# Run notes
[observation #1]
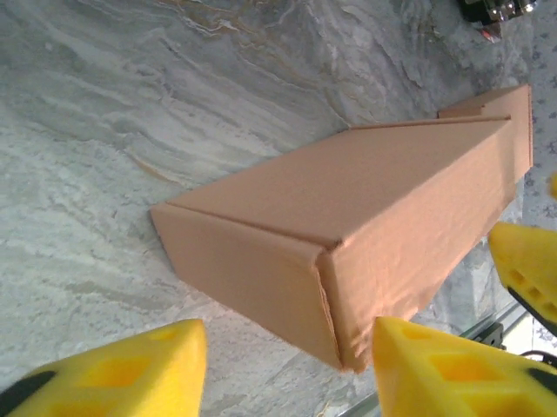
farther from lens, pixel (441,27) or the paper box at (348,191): pixel (441,27)
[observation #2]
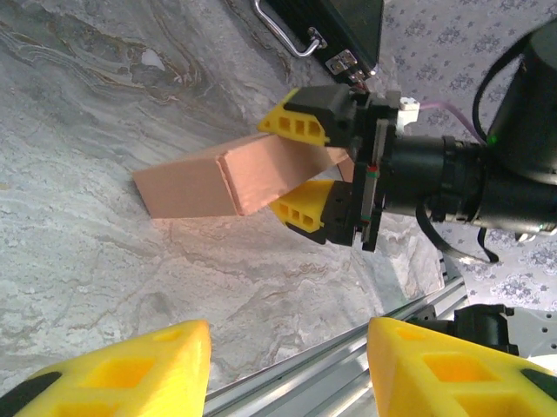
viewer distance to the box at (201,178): 21cm
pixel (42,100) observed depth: 23cm
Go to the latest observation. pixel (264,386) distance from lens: 32cm
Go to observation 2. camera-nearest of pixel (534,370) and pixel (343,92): pixel (534,370)
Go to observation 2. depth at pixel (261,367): 32cm
